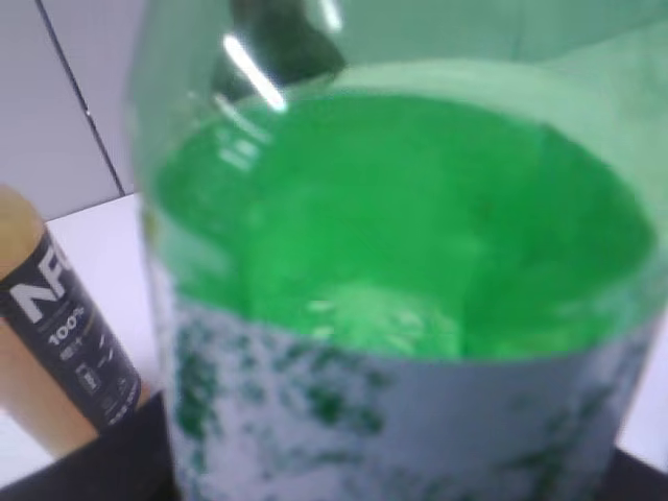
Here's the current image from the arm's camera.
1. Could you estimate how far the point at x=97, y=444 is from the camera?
~2.9 in.
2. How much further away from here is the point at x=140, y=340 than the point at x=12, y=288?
~3.6 in.
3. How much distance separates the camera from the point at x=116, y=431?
~3.1 in.
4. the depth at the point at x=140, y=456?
~2.8 in.
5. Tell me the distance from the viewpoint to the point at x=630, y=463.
~2.8 in.
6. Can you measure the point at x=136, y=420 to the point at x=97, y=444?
~0.3 in.
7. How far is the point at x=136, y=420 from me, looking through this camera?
~3.2 in.
